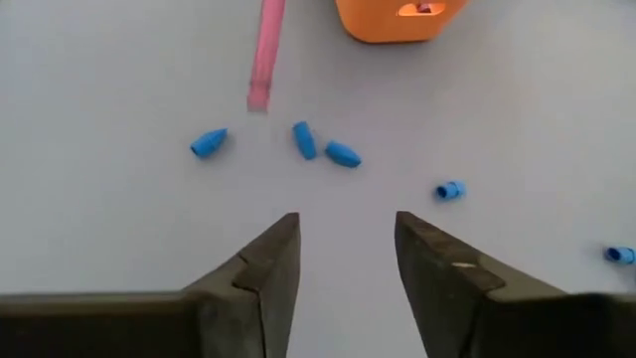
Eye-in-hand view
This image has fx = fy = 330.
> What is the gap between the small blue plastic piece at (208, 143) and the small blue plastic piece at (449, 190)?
Roughly 14 centimeters
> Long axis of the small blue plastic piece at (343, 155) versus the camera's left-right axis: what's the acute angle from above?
Roughly 27 deg
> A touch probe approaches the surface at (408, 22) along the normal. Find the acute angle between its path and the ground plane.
Roughly 9 deg
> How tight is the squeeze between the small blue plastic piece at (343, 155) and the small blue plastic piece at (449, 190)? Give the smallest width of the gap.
Roughly 6 centimeters
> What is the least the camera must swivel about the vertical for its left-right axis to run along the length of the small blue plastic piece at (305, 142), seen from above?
Roughly 66 deg
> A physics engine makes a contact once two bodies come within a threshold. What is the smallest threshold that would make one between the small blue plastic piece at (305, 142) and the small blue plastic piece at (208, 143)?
Roughly 4 centimeters
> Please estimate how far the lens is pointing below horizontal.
Roughly 68 deg
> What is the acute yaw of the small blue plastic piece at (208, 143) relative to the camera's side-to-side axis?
Roughly 50 deg
